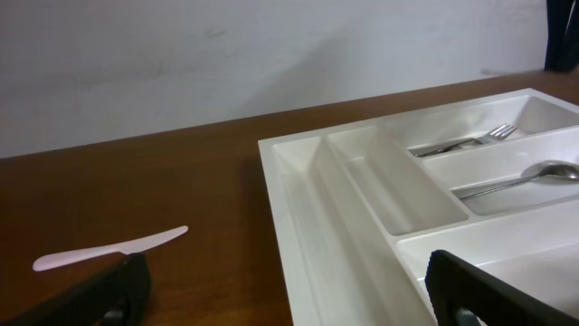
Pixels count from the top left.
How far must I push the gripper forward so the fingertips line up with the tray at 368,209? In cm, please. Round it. 16 centimeters.
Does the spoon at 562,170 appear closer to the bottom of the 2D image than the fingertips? No.
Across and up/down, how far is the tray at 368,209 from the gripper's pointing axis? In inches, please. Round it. Right: 3 inches, down: 4 inches.
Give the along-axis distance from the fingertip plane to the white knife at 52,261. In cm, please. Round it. 18 centimeters.
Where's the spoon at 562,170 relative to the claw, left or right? Right.
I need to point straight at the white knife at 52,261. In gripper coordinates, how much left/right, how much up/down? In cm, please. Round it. Left: 28 centimeters, down: 18 centimeters.
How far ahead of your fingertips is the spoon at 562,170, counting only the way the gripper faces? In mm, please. 238 millimeters.
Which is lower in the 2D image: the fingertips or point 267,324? Point 267,324.
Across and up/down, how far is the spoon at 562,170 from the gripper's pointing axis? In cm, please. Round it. Right: 32 centimeters, down: 9 centimeters.
